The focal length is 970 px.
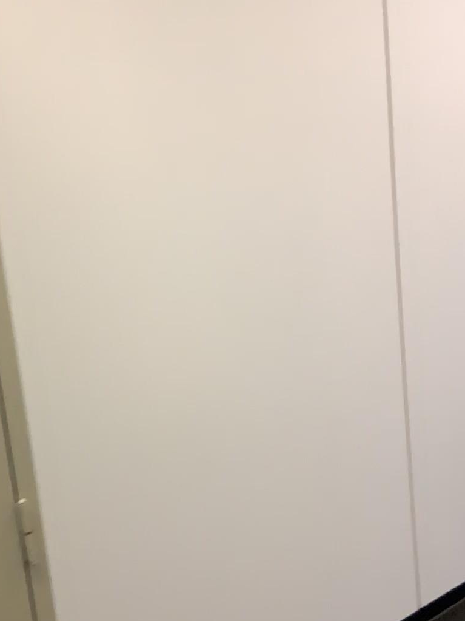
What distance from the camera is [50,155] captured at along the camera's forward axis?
1778mm

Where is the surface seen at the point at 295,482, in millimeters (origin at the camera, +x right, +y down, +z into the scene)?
(150, 410, 2321)

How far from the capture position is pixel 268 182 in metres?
2.17

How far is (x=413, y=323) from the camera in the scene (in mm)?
2561

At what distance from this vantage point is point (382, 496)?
2.55 m

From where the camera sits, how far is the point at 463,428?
9.05ft

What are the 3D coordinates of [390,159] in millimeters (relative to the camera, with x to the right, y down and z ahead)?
(390, -372, 2435)

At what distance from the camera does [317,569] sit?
7.90 feet

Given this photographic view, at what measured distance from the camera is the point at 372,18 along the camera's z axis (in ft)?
7.67

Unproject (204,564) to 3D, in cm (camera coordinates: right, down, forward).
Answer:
(-6, 56, 215)

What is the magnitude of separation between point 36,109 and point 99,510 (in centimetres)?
79

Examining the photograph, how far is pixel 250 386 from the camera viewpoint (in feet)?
7.19

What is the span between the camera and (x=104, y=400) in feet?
6.30

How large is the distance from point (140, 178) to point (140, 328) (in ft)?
0.99

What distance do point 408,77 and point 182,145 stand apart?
748mm
